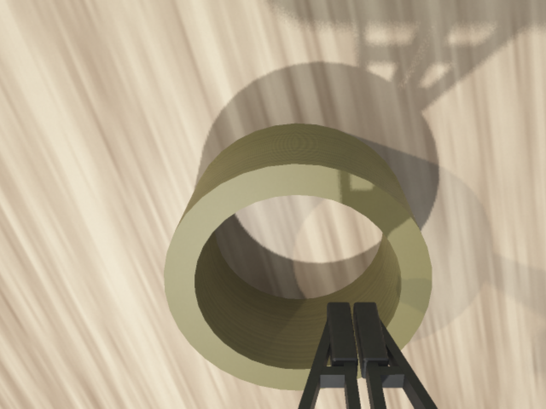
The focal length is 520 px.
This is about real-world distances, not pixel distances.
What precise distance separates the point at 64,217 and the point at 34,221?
1.4cm

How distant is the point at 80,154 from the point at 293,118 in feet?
0.300

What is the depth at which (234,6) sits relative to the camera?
0.198 meters

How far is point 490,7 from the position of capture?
0.193 meters

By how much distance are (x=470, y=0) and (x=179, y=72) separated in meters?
0.114

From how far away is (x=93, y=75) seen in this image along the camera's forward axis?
212 millimetres

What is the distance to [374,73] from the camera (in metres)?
0.205

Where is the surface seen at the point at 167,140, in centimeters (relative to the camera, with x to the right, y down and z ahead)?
(-4.4, -2.7, 22.2)

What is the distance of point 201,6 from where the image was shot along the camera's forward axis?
19.8 cm

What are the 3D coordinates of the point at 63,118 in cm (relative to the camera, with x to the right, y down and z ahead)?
(-8.6, -3.6, 22.0)

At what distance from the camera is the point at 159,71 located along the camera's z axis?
0.210m

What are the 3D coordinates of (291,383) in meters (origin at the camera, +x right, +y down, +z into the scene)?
(0.007, 0.072, 0.211)

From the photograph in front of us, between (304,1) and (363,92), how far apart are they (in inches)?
1.63

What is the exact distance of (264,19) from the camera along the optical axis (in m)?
0.199

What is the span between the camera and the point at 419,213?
23.0 centimetres

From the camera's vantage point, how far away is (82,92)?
0.215 m
